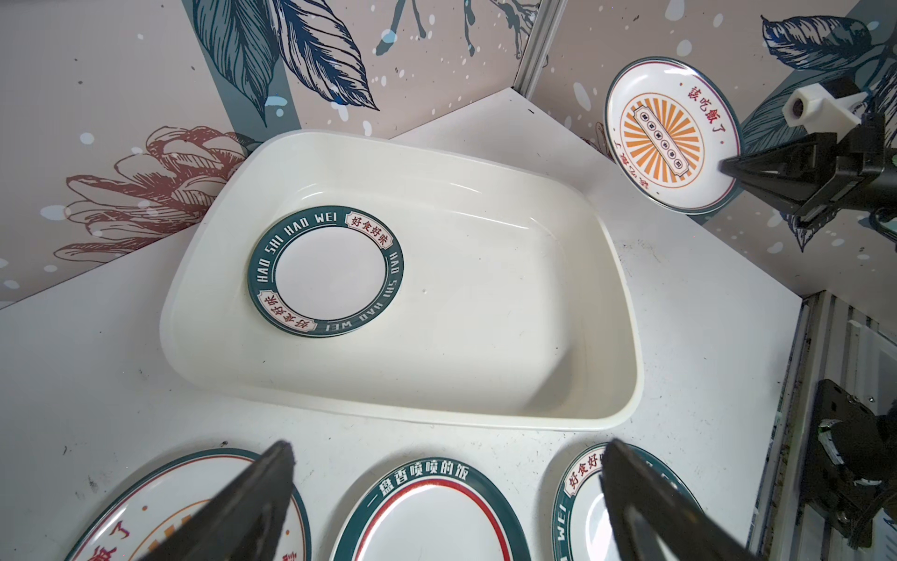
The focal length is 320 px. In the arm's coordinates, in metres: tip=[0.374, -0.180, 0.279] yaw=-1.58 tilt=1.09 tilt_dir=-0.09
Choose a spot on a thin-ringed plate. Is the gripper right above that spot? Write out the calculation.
Thin-ringed plate: pixel (434, 513)
Going straight down, the gripper lands at: (401, 498)
Gap right in the picture ≈ 0.033 m
Gap up in the picture ≈ -0.011 m
Picture right, in the arm's axes = (cos(yaw), sin(yaw)) = (cos(-1.58), sin(-1.58)) = (-0.009, -1.000)
Picture up, in the arm's axes = (-sin(yaw), cos(yaw)) = (1.000, -0.009)
Move = gap right × picture right + gap up × picture up = 0.033 × (-0.009, -1.000) + (-0.011) × (1.000, -0.009) = (-0.011, -0.033) m
Target = tip + move = (0.374, -0.180) + (-0.011, -0.033) = (0.363, -0.213) m
Length of the move = √((-0.011)² + (-0.033)²) = 0.035 m
Lined up (within 0.02 m)? 0.035 ≥ 0.02, so no
